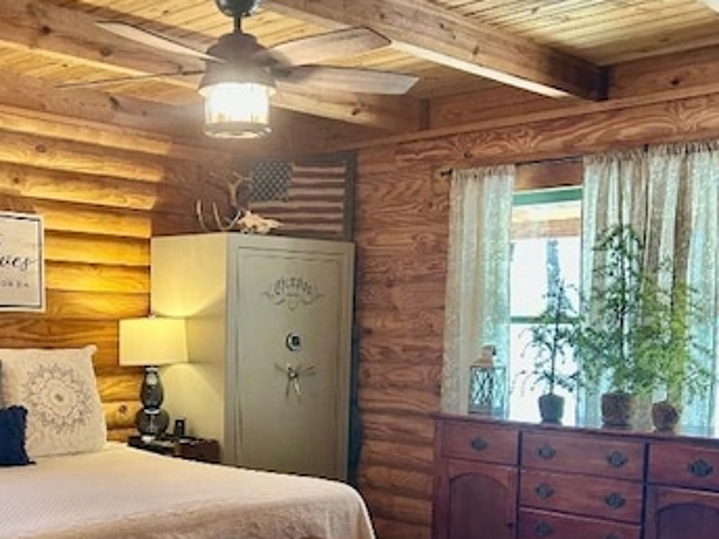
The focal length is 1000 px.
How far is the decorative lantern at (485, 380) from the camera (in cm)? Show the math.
Endpoints: (489, 343), (487, 416)
Real size ≈ 34.5 cm
Size in the image = √((489 - 487)² + (416 - 343)²) = 73 px
Depth = focal length × real size / size in the image = 1000 × 34.5 / 73 = 472.6 cm
